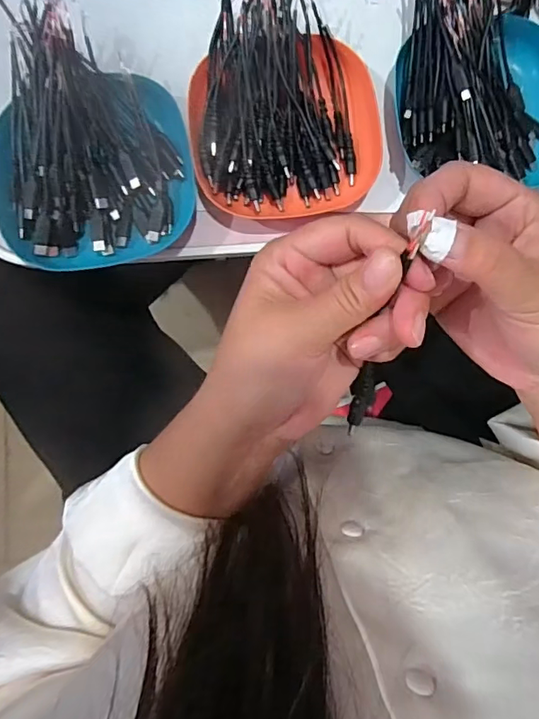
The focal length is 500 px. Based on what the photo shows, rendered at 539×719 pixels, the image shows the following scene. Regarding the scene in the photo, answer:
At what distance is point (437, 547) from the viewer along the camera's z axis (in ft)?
0.817

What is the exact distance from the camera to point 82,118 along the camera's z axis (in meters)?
0.355

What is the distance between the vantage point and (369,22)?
1.223ft

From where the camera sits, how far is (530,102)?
35.5cm

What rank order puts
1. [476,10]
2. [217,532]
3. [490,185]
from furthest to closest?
[476,10] > [217,532] > [490,185]

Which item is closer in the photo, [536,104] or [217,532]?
[217,532]

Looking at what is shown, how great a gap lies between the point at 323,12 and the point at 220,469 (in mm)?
360

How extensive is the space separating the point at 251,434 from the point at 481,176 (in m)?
0.159

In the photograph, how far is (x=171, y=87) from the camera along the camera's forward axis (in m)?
0.378

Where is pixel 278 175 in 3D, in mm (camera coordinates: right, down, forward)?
(7, -139, 364)

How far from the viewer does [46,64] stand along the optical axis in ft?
1.125

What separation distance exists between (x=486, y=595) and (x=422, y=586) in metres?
0.027

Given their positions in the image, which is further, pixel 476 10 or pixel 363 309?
pixel 476 10

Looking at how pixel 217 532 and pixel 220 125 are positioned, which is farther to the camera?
pixel 220 125

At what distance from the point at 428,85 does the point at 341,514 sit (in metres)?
0.297

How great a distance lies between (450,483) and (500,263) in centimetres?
14.4

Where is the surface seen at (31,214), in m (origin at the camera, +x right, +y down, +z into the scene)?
(-0.167, -0.106, 0.366)

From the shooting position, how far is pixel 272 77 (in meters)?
0.345

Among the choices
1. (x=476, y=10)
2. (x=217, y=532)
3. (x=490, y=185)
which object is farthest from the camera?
(x=476, y=10)

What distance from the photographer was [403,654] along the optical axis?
0.696ft

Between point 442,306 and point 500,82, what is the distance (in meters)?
0.217

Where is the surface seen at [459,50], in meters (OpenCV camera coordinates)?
(0.138, -0.225, 0.325)

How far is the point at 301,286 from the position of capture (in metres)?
0.230
